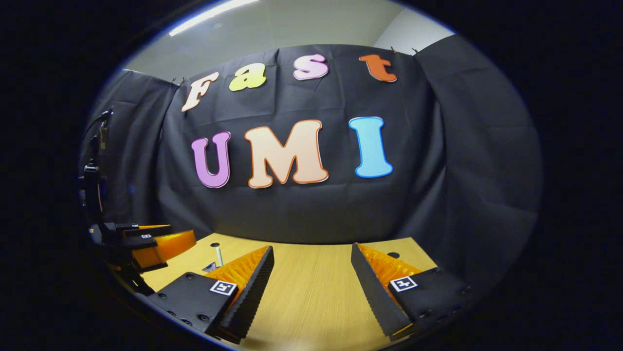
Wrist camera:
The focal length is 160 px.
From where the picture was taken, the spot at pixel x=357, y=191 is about 661mm away.
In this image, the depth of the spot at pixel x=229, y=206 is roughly 764mm.
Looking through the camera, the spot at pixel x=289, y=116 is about 662mm away.
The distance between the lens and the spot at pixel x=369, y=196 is 658mm.
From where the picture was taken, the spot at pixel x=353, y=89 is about 611mm away.
